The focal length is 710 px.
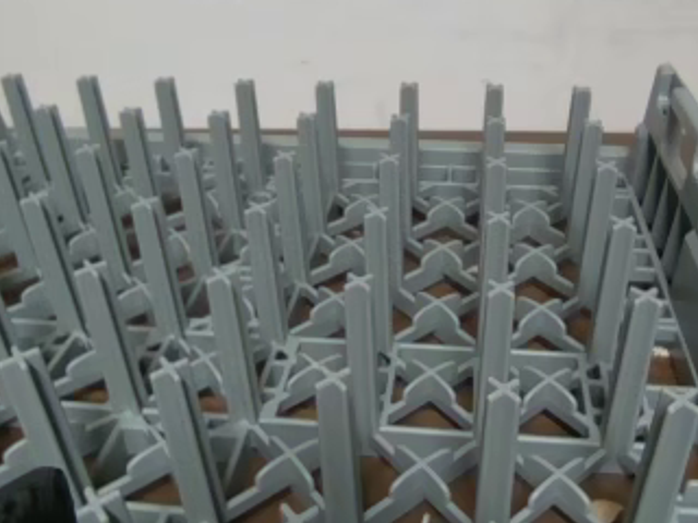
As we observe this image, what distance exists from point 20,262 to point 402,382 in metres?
0.241

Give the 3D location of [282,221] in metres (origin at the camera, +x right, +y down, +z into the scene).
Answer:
(-0.035, -0.022, 0.383)

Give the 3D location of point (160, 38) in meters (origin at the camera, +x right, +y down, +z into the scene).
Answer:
(-0.154, -0.184, 0.592)

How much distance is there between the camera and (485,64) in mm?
578

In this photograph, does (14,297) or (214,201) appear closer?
(14,297)

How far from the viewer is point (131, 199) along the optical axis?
46.6 centimetres

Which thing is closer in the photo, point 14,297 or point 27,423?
point 27,423

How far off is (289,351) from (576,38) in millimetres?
375

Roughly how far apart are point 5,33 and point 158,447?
457mm

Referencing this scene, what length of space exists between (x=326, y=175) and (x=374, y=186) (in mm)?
35

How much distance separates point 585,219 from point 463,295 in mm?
86

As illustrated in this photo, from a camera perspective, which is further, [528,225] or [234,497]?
[528,225]

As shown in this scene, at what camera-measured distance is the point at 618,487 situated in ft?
0.933

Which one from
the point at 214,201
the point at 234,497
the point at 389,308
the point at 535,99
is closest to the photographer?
the point at 234,497

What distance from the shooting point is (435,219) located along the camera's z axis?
1.466ft

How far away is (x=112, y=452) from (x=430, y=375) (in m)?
0.140

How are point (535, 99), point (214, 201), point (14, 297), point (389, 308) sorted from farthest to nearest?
point (535, 99), point (214, 201), point (14, 297), point (389, 308)

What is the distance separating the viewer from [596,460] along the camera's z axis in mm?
286

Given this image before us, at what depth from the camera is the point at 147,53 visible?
600 mm

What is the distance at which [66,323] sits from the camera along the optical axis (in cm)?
36.5

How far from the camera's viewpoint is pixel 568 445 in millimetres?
288

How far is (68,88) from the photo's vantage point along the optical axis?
0.623 m

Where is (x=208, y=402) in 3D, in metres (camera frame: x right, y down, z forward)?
(-0.063, 0.064, 0.327)
